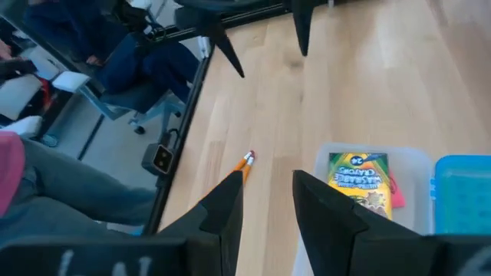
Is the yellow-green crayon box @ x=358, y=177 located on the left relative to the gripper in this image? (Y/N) N
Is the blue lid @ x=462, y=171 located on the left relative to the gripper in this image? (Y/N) N
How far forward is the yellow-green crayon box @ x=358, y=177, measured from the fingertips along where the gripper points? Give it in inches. 6.8 in
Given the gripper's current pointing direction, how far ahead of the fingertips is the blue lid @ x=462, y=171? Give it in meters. 0.168 m
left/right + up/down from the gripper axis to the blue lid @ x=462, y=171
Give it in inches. right 9.9 in, down 3.4 in
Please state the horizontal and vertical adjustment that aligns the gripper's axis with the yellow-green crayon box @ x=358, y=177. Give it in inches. right 5.1 in, down 3.8 in
